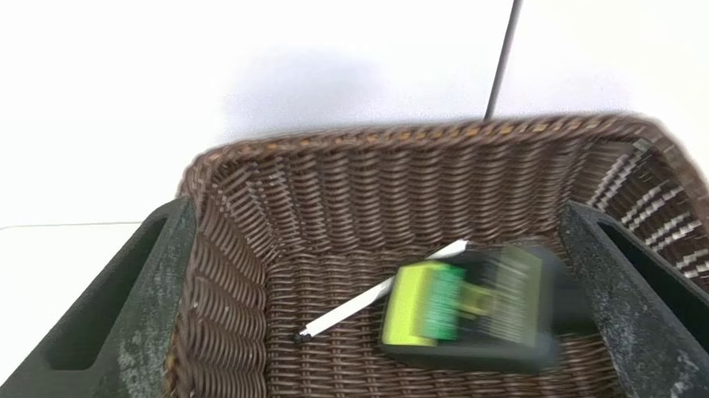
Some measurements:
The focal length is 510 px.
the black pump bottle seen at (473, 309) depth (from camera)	31 centimetres
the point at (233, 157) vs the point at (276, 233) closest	The point at (233, 157)
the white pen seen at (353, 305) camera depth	35 centimetres
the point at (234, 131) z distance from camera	33 centimetres
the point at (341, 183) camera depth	34 centimetres
